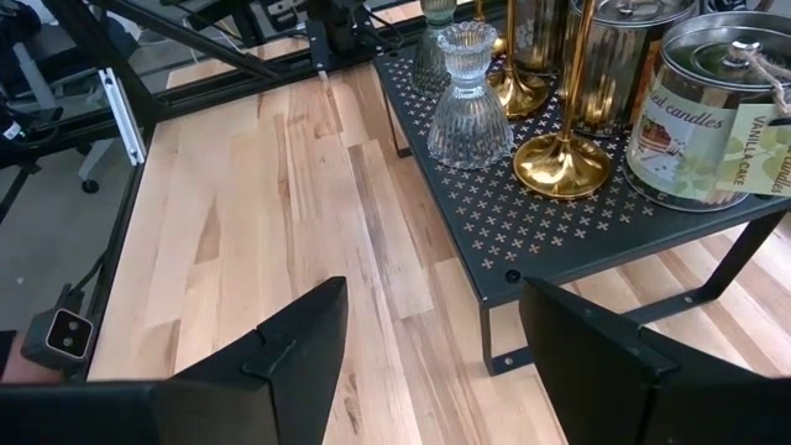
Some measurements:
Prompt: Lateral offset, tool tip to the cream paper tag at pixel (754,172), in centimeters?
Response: right by 17.2 cm

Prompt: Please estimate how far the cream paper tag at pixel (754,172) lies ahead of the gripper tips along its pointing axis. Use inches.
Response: approx. 4.2 in

